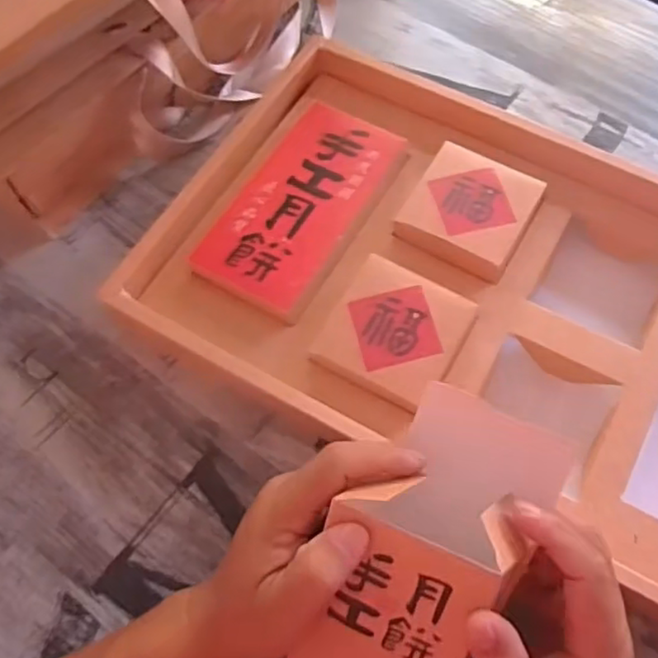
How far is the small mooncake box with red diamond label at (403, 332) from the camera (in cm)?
44.6
